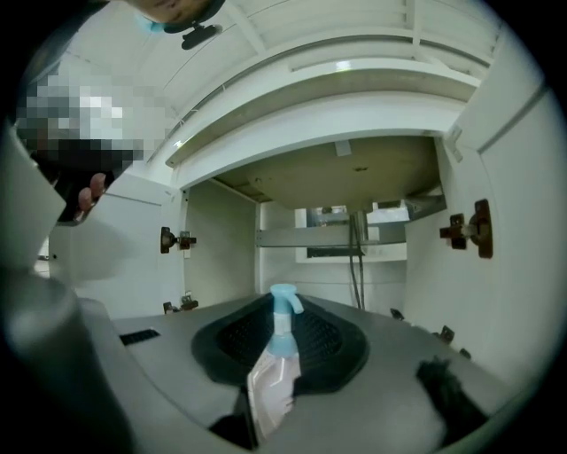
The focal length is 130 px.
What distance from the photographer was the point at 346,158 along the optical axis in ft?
0.658

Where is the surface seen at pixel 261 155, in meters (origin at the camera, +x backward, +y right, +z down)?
(-0.192, -0.038, -0.113)

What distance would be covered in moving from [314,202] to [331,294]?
428 millimetres

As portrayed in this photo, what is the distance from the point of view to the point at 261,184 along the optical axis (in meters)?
0.290

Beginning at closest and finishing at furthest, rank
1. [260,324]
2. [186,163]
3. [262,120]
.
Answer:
[260,324]
[262,120]
[186,163]

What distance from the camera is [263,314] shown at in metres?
0.090

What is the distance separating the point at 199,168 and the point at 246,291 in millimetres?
519

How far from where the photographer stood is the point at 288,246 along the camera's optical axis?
60.4 cm

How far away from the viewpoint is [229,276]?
467 millimetres

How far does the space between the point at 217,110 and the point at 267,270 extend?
25.98 inches

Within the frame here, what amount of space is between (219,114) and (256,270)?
2.037 feet

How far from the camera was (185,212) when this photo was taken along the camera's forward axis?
0.320 metres

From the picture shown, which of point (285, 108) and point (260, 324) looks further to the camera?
point (285, 108)

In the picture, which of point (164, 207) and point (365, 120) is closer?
point (365, 120)

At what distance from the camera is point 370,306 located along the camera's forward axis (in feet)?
1.560

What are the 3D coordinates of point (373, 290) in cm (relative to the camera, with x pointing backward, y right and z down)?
(-48.0, 37.3, 26.8)

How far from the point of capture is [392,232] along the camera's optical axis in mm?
438

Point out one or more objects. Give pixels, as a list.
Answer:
- clear pouch-like spray bottle [272,377]
